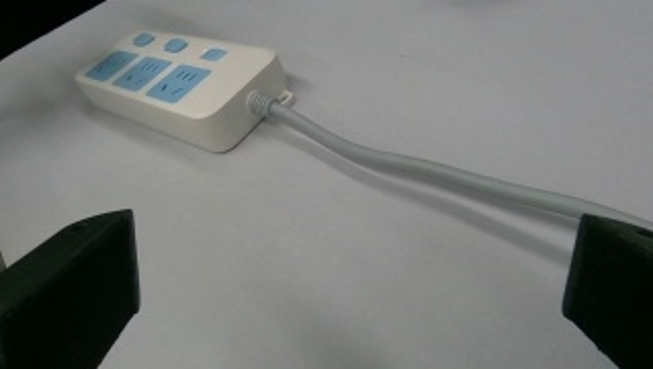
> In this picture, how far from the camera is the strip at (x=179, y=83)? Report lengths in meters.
0.27 meters from the camera.
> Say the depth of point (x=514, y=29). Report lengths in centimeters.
Close to 27 centimeters.
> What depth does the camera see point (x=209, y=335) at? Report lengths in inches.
That's 7 inches.
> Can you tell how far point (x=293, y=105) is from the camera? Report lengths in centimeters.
28 centimeters, roughly.
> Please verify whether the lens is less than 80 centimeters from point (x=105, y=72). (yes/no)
Yes
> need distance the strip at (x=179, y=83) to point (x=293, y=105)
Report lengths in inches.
Just about 3 inches.
